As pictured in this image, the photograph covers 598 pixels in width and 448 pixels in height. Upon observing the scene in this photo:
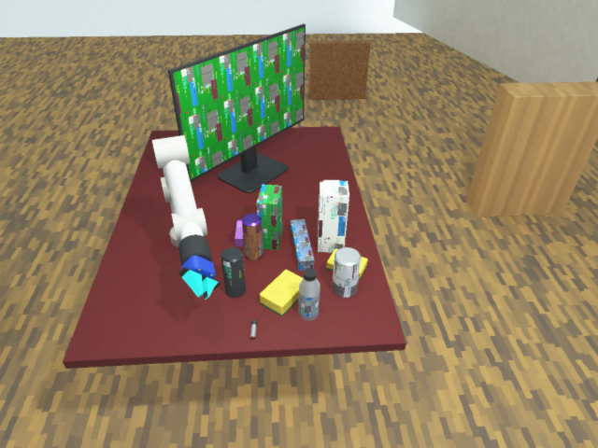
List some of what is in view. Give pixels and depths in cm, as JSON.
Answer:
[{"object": "can", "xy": [252, 236], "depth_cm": 122.6}, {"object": "box", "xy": [302, 245], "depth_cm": 129.0}]

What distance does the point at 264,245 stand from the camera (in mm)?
1317

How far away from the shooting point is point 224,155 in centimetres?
148.1

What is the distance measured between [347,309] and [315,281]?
0.489 feet

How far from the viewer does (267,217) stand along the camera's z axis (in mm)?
1251

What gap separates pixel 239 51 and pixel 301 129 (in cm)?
60.6

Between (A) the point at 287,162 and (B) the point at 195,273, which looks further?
(A) the point at 287,162

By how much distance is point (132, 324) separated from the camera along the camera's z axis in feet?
3.64

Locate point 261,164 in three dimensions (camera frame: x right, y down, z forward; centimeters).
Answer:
(-13.9, -21.8, 167.2)

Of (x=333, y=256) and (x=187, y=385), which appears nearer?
(x=333, y=256)

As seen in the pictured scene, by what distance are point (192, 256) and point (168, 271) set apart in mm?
310

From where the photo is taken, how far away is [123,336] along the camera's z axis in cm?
108.0

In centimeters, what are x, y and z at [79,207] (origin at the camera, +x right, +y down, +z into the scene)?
(-124.6, -9.3, 259.4)

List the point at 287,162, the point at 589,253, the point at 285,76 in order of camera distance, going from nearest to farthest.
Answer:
the point at 285,76, the point at 287,162, the point at 589,253

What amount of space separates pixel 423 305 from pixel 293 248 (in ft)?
3.17

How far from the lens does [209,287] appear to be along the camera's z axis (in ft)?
3.16

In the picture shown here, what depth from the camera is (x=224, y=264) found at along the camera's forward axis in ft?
3.63

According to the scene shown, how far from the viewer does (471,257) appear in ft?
7.55
